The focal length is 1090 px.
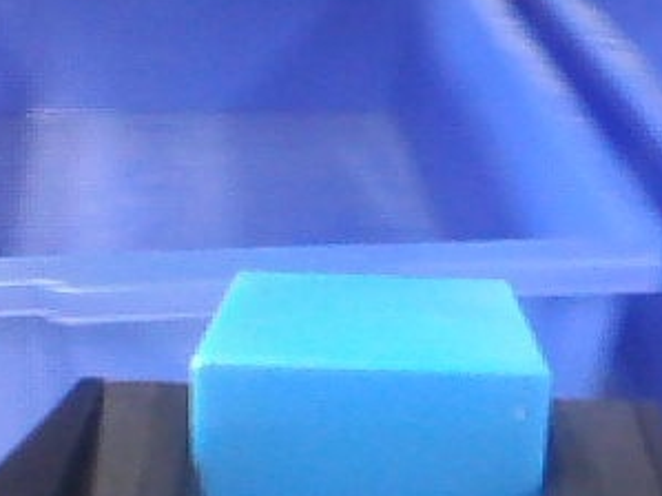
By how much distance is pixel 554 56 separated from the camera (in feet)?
2.09

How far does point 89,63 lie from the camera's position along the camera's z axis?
2.606 ft

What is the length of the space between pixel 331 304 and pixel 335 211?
60.4cm

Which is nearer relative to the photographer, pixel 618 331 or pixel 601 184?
pixel 601 184

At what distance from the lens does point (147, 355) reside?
1.336ft

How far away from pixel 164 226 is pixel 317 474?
0.60 meters

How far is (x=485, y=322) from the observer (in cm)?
11.5

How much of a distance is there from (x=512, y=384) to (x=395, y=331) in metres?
0.01

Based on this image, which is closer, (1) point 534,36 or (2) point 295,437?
(2) point 295,437

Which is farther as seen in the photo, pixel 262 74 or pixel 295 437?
pixel 262 74

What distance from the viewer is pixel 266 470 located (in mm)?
105

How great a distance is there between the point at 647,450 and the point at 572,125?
1.368 ft

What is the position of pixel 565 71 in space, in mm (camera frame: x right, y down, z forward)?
(132, -99, 618)

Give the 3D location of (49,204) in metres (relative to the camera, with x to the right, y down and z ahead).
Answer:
(-0.181, -0.028, 0.707)

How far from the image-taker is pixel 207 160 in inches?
30.12

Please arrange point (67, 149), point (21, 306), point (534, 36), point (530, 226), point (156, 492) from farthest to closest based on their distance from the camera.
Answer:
1. point (67, 149)
2. point (534, 36)
3. point (530, 226)
4. point (21, 306)
5. point (156, 492)

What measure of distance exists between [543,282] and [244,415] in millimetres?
321

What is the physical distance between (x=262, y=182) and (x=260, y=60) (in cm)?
11.5

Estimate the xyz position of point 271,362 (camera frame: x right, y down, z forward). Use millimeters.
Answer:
(-6, 11, 102)

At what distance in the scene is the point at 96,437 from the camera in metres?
0.10

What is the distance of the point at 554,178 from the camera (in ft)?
1.67

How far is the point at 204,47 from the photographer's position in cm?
80.1

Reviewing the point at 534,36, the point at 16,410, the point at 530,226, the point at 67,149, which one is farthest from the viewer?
the point at 67,149
